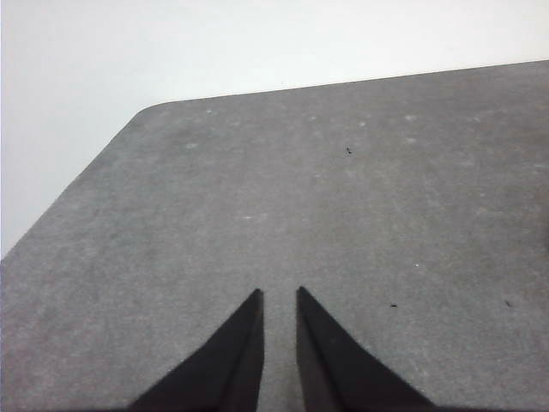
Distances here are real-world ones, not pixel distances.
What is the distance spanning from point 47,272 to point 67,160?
49.1cm

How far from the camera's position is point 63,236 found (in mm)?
383

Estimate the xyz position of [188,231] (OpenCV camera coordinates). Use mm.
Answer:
(-87, 23, 366)

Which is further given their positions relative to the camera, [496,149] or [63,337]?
[496,149]

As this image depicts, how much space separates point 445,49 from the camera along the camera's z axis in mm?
659

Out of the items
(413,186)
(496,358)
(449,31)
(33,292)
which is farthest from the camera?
(449,31)

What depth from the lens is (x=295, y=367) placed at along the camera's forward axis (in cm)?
23.4

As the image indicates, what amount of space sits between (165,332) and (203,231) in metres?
0.114

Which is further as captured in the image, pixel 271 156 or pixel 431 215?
pixel 271 156

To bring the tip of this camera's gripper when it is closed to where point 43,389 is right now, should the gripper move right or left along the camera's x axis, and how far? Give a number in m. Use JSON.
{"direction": "left", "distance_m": 0.148}

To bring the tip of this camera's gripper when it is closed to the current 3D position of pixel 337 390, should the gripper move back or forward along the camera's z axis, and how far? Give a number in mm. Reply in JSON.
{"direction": "back", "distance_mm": 52}

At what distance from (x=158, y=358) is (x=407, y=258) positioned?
19.2 cm

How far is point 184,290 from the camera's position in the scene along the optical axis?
0.984 feet

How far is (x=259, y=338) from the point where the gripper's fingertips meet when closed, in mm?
20

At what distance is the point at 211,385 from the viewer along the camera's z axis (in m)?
0.073

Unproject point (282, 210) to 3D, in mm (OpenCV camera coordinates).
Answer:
(2, 4, 376)

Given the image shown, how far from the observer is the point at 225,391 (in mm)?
72

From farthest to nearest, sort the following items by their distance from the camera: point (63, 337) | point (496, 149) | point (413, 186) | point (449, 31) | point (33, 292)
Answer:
point (449, 31)
point (496, 149)
point (413, 186)
point (33, 292)
point (63, 337)

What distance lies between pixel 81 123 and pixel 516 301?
0.730 m

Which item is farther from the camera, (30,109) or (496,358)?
(30,109)

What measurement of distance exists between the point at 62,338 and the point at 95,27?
21.66 inches

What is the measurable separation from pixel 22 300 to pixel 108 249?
0.075 meters

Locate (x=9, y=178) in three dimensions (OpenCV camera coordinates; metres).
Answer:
(-0.535, -0.056, 0.770)

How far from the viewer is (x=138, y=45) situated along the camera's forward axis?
0.653 m

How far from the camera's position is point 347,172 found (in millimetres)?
423

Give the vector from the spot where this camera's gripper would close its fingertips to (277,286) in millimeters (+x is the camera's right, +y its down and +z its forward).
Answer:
(-4, 30, 169)

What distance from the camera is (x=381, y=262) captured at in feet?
0.990
